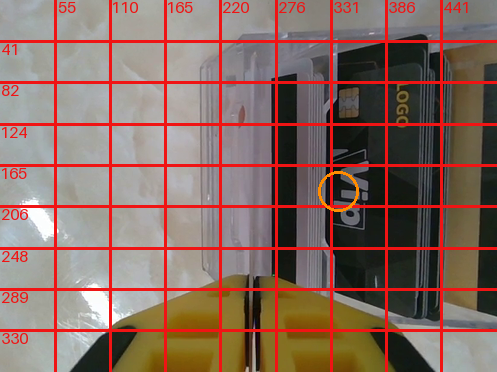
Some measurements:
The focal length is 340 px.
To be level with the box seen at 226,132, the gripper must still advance eight centimetres.
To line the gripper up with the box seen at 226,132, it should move one centimetre to the left and two centimetres up.
